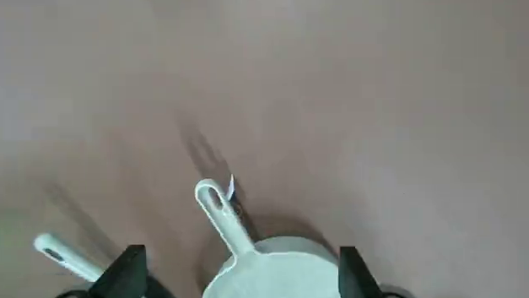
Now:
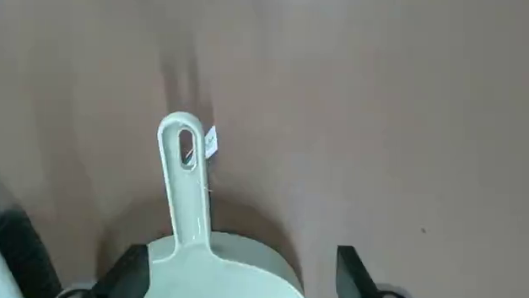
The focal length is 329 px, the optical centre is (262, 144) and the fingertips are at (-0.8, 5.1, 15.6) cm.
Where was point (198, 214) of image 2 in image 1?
[241, 233]
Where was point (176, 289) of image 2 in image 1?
[249, 286]
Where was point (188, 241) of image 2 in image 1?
[241, 251]
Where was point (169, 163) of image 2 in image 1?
[210, 211]
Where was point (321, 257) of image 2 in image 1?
[339, 231]
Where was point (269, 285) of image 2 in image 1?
[307, 263]
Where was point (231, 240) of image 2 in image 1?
[271, 241]
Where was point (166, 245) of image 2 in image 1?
[231, 257]
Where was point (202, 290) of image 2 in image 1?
[269, 280]
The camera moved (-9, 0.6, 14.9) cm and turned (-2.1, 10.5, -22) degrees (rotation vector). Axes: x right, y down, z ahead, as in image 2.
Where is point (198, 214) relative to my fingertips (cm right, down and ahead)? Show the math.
In image 1: (241, 233)
Lens distortion: small
Without the rotation = (241, 233) rotated by (2.1, -10.5, 22) degrees = (150, 197)
Disparity in x = 150 − 198 = -48 px
Pixels from centre = 150 − 262 = -112 px
Depth = (focal length × move right − pixels from centre × move ahead) / disparity = (329 × (-9) − (-112) × 14.9) / (-48) = (-2961 − (-1668.8)) / (-48) = -1292.2 / (-48) = 26.9 cm
Right of the camera = (x − centre x) × depth / focal length = (198 − 262) × 26.9 / 329 = -5.2 cm
Down from the camera = (y − centre y) × depth / focal length = (214 − 144) × 26.9 / 329 = 5.7 cm
From the fingertips = (right, down, depth) − fingertips = (-5.2, 5.7, 26.9) − (-0.8, 5.1, 15.6) = (-4.4, 0.6, 11.3) cm
Would closing now pinch that exact spot? no
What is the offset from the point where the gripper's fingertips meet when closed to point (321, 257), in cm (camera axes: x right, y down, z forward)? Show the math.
In image 1: (339, 231)
Lens distortion: small
Without the rotation = (339, 231) rotated by (2.1, -10.5, 22) degrees = (244, 228)
Disparity in x = 244 − 321 = -77 px
Pixels from centre = 244 − 262 = -18 px
Depth = (focal length × move right − pixels from centre × move ahead) / disparity = (329 × (-9) − (-18) × 14.9) / (-77) = (-2961 − (-268.2)) / (-77) = -2692.8 / (-77) = 35.0 cm
Right of the camera = (x − centre x) × depth / focal length = (321 − 262) × 35.0 / 329 = 6.3 cm
Down from the camera = (y − centre y) × depth / focal length = (257 − 144) × 35.0 / 329 = 12.0 cm
From the fingertips = (right, down, depth) − fingertips = (6.3, 12.0, 35.0) − (-0.8, 5.1, 15.6) = (7.1, 6.9, 19.4) cm
Would closing now pinch that exact spot? no
